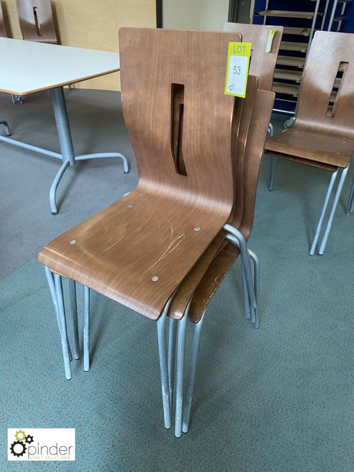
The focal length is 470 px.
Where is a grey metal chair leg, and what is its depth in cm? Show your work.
Pixel: (164, 365)
Opposite edges: (167, 429), (173, 293)
Apparent size = sqrt((173 - 167)^2 + (429 - 293)^2) = 136 px
Actual size ≈ 30.2 cm
Depth = focal length * actual size / apparent size = 470 * 30.2 / 136 = 104.4 cm
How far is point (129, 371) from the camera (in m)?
1.354
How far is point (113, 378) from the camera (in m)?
1.333
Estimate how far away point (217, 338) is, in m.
1.460
